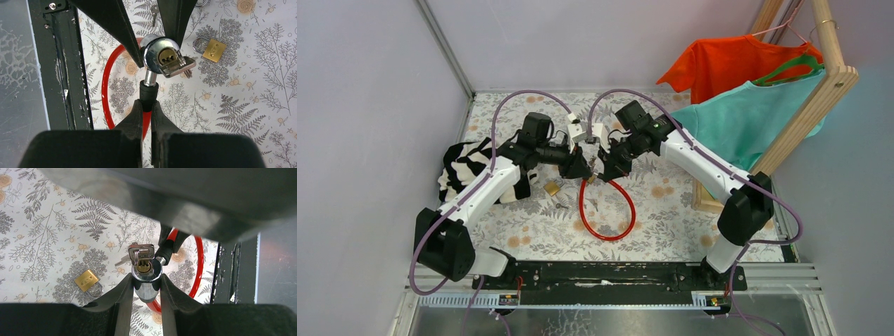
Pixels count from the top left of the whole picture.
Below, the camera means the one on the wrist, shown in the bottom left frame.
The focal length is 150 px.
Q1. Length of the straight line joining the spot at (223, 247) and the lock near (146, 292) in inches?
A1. 13.7

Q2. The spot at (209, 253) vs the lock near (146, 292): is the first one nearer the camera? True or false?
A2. false

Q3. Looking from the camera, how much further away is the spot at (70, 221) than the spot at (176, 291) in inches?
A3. 9.3

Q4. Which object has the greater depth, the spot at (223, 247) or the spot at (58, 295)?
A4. spot at (223, 247)

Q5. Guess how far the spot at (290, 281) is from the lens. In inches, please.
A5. 17.2

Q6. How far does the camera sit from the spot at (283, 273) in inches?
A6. 17.3

